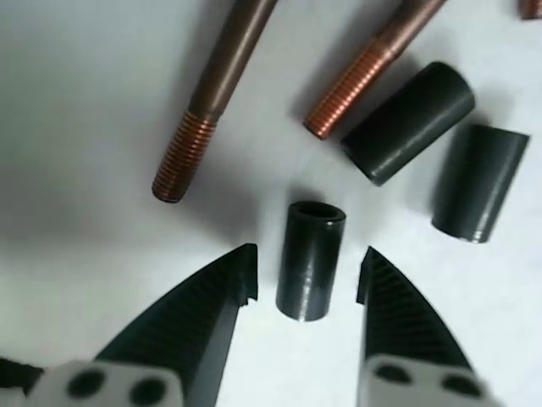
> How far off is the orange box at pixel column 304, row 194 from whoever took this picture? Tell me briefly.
The camera can't see the orange box from here.
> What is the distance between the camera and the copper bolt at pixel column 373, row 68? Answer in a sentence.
The copper bolt at pixel column 373, row 68 lies at roughly 0.104 m from the camera.
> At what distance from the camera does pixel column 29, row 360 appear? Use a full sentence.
The distance between the camera and pixel column 29, row 360 comes out to 0.131 m.
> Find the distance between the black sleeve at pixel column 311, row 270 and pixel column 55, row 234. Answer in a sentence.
The distance of the black sleeve at pixel column 311, row 270 from pixel column 55, row 234 is about 0.078 m.
